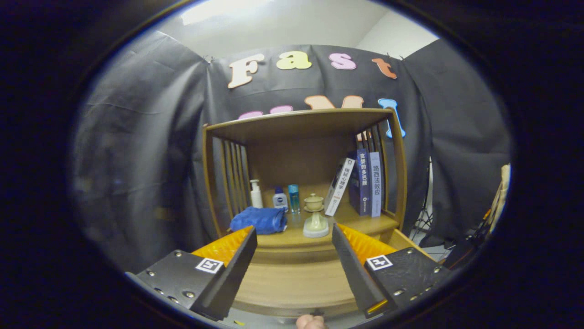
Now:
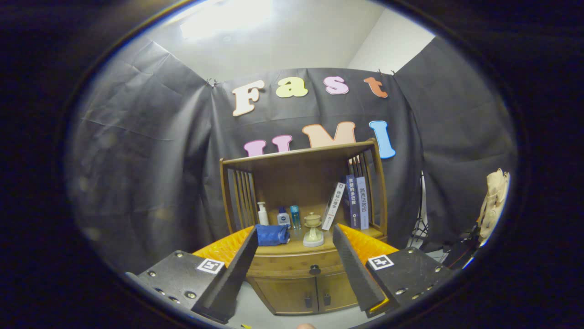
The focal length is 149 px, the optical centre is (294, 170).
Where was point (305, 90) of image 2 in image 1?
[309, 63]
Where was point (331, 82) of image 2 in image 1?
[336, 58]
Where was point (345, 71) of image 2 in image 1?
[352, 51]
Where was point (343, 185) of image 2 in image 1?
[352, 162]
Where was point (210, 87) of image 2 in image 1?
[206, 63]
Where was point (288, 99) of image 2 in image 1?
[290, 71]
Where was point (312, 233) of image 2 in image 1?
[315, 220]
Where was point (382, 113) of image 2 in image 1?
[392, 93]
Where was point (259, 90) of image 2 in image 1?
[258, 63]
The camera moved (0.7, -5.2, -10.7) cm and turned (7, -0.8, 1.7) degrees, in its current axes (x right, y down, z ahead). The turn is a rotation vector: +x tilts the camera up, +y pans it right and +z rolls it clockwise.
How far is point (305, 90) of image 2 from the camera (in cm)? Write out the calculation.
Match in image 1: (309, 63)
Lens distortion: too large to triangulate
Depth: about 91.2 cm
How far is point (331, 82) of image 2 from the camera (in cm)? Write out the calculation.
Match in image 1: (336, 58)
Lens distortion: too large to triangulate
Depth: about 91.3 cm
